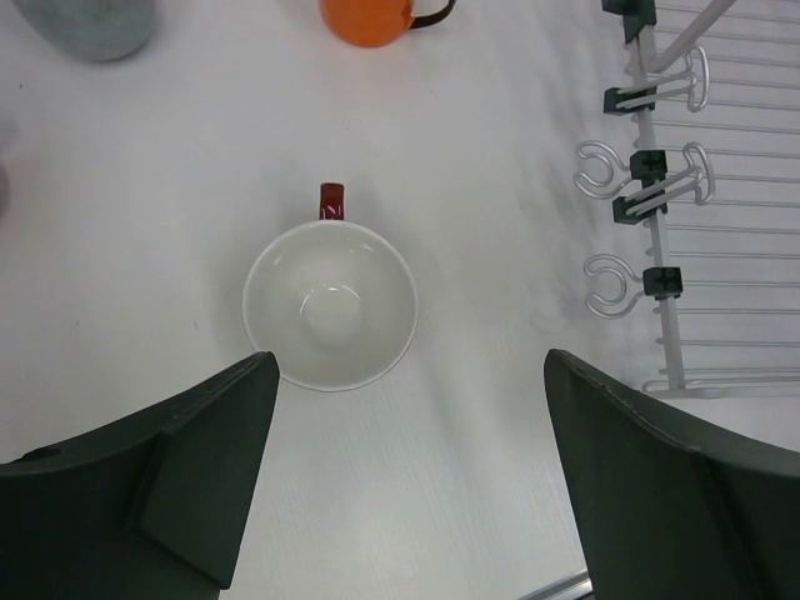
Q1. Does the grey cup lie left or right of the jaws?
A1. left

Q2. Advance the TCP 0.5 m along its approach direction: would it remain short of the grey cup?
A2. no

